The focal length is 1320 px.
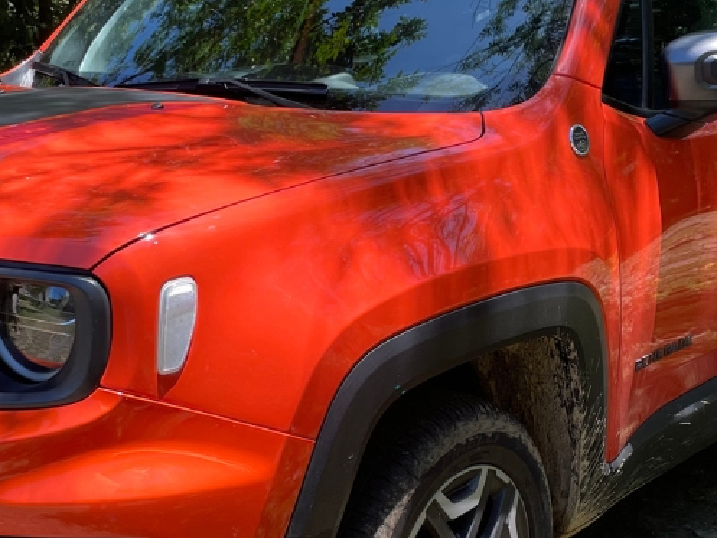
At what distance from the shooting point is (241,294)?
7.05ft

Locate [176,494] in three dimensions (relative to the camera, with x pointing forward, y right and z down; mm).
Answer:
(2062, -288, 357)

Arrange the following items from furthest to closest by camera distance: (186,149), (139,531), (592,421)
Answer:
1. (592,421)
2. (186,149)
3. (139,531)

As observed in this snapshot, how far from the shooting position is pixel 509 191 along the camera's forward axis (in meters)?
2.66

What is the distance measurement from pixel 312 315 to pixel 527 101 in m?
0.89

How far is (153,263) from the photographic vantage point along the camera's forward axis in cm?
207

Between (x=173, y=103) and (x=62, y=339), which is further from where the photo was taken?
(x=173, y=103)

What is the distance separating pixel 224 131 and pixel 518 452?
2.93ft

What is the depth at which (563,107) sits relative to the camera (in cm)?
289

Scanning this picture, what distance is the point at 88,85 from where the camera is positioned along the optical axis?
11.1ft

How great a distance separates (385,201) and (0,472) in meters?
0.84

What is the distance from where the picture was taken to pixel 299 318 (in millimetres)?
2190

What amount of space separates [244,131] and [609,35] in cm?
94

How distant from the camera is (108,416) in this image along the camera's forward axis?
6.71 feet

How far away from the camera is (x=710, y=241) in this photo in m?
3.31

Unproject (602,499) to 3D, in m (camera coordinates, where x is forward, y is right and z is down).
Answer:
(3.13, 0.57, 0.55)

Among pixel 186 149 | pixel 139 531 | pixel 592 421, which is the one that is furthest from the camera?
pixel 592 421

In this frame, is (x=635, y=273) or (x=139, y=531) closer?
(x=139, y=531)

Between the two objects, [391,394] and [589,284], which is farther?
[589,284]

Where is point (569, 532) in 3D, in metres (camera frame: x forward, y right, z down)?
(3.10, 0.49, 0.62)

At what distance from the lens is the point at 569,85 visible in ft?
9.59

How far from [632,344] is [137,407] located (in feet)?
4.56

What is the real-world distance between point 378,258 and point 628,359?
94 centimetres
